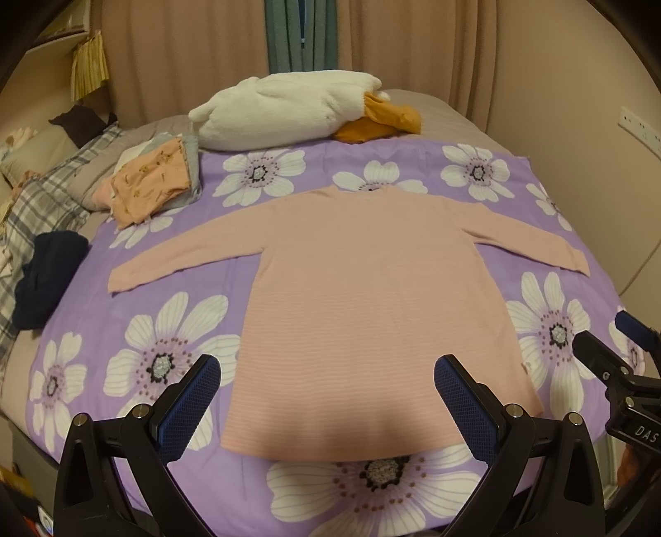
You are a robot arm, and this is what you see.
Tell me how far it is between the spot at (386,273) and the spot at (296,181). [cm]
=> 33.8cm
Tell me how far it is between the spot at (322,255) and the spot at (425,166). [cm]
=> 39.2cm
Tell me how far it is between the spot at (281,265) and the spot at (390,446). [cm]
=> 28.9cm
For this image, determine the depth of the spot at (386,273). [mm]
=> 363mm
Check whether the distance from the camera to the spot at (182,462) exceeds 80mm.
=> yes
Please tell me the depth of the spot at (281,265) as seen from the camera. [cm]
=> 38.4cm
